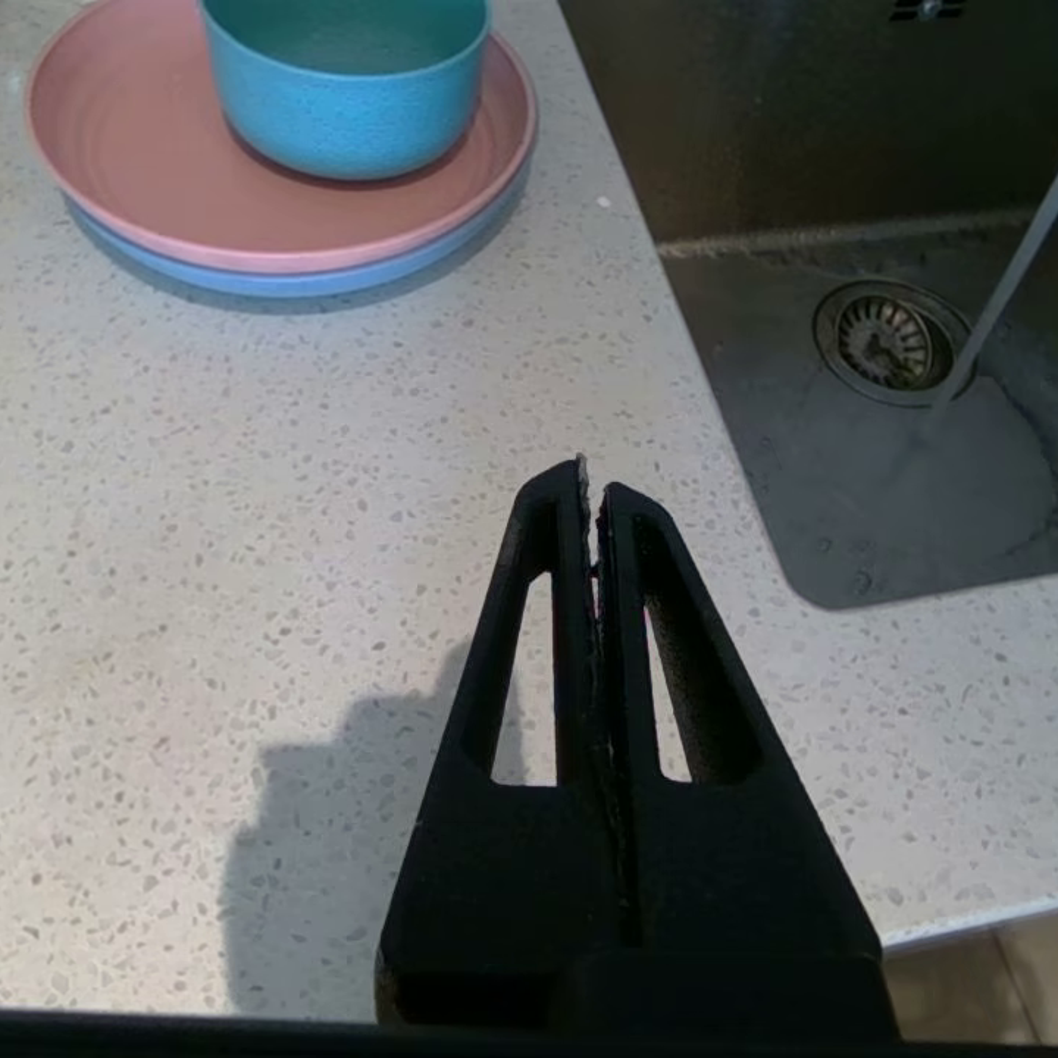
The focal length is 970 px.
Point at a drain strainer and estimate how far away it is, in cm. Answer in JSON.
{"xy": [889, 332], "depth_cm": 65.7}
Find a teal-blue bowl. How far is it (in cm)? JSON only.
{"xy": [341, 134], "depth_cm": 34.1}
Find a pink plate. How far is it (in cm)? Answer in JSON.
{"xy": [144, 156], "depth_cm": 35.9}
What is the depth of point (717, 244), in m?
0.687
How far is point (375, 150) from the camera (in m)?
0.347
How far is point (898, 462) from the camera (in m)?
0.599
